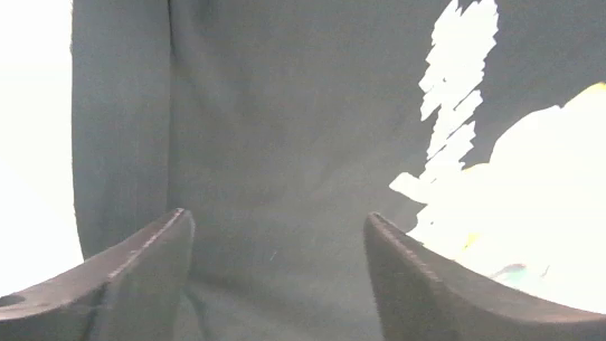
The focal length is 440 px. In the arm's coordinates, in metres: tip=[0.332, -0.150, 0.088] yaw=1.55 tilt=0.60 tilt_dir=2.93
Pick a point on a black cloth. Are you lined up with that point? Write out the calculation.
Black cloth: pixel (308, 0)
Spot straight below the gripper: (257, 163)
Gap right in the picture ≈ 0.023 m
Gap up in the picture ≈ 0.078 m
Picture right, in the arm's axes = (cos(yaw), sin(yaw)) = (cos(1.55), sin(1.55)) = (0.021, 1.000)
Picture up, in the arm's axes = (-sin(yaw), cos(yaw)) = (-1.000, 0.021)
Move = gap right * picture right + gap up * picture up = 0.023 * (0.021, 1.000) + 0.078 * (-1.000, 0.021) = (-0.078, 0.025) m
New position = tip + move = (0.332, -0.150) + (-0.078, 0.025) = (0.254, -0.125) m
Distance to move = sqrt((-0.078)^2 + 0.025^2) = 0.082 m
Lined up (within 0.02 m)? 0.082 >= 0.02, so no
